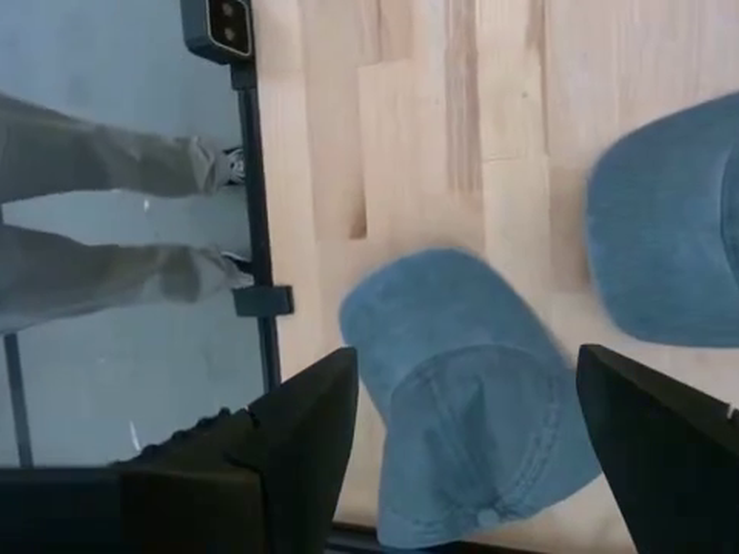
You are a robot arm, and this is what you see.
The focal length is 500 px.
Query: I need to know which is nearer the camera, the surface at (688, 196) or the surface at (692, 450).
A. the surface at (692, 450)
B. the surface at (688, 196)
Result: A
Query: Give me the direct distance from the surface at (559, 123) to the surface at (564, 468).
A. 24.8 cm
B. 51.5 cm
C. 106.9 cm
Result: A
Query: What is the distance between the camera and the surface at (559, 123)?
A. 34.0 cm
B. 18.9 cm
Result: A
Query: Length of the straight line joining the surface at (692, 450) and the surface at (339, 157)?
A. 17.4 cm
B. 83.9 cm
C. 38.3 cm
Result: C
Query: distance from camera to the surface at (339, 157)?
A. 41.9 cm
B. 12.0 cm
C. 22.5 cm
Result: A
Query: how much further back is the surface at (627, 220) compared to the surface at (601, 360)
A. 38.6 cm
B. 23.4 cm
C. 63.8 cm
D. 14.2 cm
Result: B
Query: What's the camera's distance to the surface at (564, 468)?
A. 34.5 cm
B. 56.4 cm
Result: A
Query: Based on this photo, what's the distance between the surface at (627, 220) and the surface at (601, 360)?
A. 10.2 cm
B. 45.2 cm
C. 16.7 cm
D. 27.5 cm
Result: D
